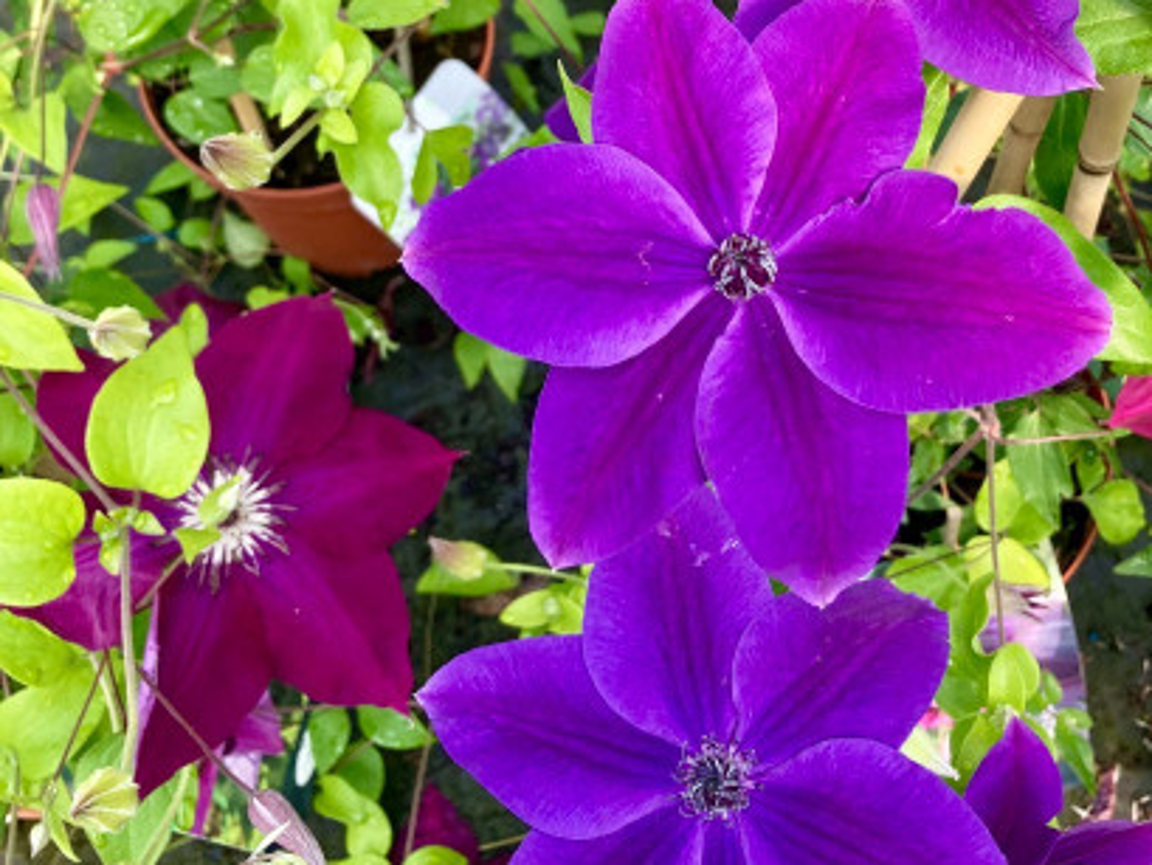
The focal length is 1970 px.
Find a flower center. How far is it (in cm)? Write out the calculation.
Location: (232, 517)
Edges: (229, 463), (235, 562)
Apparent size = sqrt((235 - 229)^2 + (562 - 463)^2) = 99 px
Actual size: about 2.6 cm
Distance = focal length * actual size / apparent size = 1970 * 2.6 / 99 = 51.7 cm
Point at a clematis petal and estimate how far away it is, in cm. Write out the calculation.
Location: (936, 300)
Edges: (778, 280), (1108, 322)
Apparent size = sqrt((1108 - 778)^2 + (322 - 280)^2) = 333 px
Actual size: about 6.4 cm
Distance = focal length * actual size / apparent size = 1970 * 6.4 / 333 = 37.9 cm
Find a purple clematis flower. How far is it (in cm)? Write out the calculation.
Location: (750, 283)
Edges: (407, 249), (1105, 322)
Apparent size = sqrt((1105 - 407)^2 + (322 - 249)^2) = 702 px
Actual size: about 13.8 cm
Distance = focal length * actual size / apparent size = 1970 * 13.8 / 702 = 38.7 cm
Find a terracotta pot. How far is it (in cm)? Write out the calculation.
Location: (305, 209)
Edges: (147, 122), (398, 246)
Apparent size = sqrt((398 - 147)^2 + (246 - 122)^2) = 280 px
Actual size: about 12.0 cm
Distance = focal length * actual size / apparent size = 1970 * 12.0 / 280 = 84.4 cm
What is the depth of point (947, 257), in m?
0.378
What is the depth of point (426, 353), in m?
0.923
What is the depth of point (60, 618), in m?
0.487
